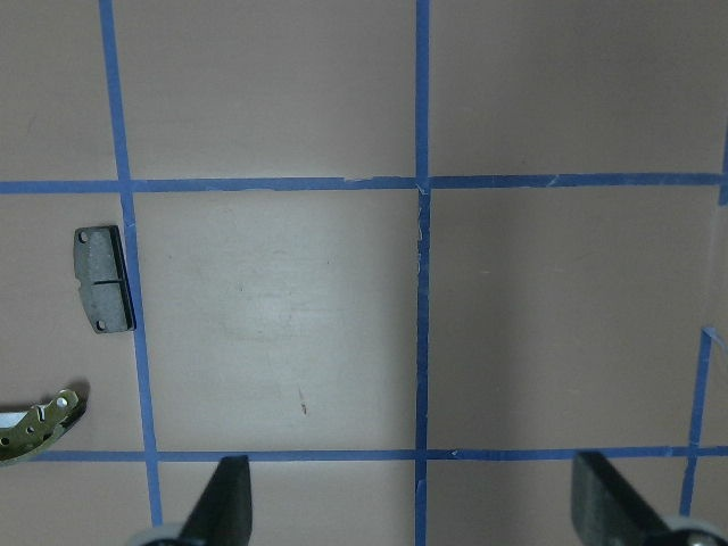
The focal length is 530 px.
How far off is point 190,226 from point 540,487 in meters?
0.38

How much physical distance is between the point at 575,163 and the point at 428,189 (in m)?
0.12

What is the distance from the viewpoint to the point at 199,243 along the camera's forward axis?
43.3 cm

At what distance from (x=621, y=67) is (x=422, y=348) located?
27.2 cm

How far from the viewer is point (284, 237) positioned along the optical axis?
0.43 m

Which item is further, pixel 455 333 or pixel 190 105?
pixel 455 333

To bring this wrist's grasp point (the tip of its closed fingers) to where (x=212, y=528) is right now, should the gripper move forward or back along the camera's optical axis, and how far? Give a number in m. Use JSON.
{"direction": "back", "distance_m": 0.050}

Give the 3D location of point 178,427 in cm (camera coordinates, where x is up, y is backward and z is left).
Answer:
(-13.7, -46.6, 16.9)

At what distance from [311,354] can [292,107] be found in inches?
8.02

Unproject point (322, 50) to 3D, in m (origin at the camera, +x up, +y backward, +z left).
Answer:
(0.169, -0.402, 0.036)

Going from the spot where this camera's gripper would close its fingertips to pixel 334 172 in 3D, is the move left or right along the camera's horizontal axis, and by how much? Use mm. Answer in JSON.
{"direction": "left", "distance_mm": 39}

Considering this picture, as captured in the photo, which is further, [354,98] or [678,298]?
[678,298]

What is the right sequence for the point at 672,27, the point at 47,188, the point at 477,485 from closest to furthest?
the point at 672,27
the point at 47,188
the point at 477,485

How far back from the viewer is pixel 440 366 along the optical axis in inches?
17.85

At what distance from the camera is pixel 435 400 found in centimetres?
46.0

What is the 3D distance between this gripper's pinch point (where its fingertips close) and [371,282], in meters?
0.28

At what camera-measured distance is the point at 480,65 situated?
404mm

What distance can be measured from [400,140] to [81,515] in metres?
0.45

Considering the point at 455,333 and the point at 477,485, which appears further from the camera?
the point at 477,485

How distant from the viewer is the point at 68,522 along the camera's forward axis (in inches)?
19.13

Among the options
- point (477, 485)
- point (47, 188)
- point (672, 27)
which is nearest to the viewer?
point (672, 27)

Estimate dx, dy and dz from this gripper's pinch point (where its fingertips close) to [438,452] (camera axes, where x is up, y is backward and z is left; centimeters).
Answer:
(-10.2, -30.9, -5.0)

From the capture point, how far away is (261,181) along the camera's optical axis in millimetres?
422

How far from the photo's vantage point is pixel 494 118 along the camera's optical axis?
41.2cm

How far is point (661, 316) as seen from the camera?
44.4 centimetres

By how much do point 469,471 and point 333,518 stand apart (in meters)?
0.13

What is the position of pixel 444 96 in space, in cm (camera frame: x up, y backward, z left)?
(13.7, -40.8, -5.8)
